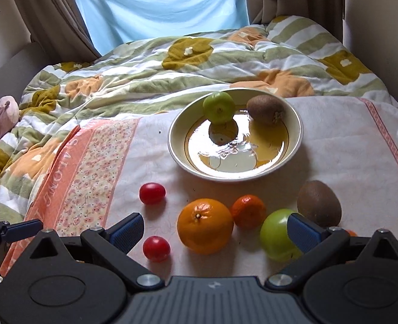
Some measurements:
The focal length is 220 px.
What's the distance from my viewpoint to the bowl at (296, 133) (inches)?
11.7 in
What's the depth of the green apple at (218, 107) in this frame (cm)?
34.3 cm
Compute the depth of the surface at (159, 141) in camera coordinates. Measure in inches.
15.4 in
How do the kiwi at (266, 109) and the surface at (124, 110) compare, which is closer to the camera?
the kiwi at (266, 109)
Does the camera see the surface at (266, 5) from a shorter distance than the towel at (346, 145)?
no
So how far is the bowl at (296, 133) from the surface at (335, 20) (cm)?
129.3 cm
